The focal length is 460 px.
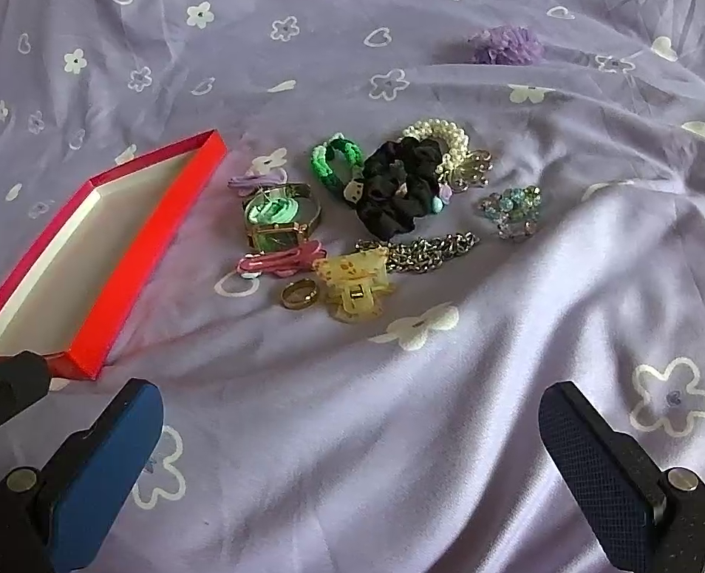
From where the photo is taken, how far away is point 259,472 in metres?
0.180

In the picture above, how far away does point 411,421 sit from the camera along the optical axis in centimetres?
18.2

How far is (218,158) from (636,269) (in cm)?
38.1

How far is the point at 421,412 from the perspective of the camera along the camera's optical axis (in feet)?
0.599

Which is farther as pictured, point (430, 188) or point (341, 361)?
point (430, 188)

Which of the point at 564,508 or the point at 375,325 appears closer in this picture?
the point at 564,508

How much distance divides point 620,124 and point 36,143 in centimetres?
84.4

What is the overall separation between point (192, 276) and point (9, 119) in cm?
71.1

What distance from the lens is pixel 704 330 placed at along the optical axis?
17.3 cm

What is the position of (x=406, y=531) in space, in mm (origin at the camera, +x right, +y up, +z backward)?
(21, -96, -159)

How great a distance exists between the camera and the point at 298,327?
0.804ft

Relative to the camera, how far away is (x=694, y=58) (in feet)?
1.303

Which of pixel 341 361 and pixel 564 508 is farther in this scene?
pixel 341 361

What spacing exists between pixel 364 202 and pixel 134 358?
17.8 cm

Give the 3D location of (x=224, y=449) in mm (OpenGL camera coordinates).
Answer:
(-55, -72, -184)

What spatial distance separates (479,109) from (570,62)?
0.153 meters

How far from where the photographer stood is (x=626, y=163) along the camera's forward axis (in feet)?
0.881

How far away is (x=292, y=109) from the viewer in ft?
1.461

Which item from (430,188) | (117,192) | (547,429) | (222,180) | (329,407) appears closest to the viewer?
(547,429)

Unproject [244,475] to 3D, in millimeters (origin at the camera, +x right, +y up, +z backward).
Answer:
(-46, -81, -180)

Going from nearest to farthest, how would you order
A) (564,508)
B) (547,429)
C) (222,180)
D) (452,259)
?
1. (547,429)
2. (564,508)
3. (452,259)
4. (222,180)

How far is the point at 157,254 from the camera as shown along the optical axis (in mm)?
333

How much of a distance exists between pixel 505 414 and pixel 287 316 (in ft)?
0.433
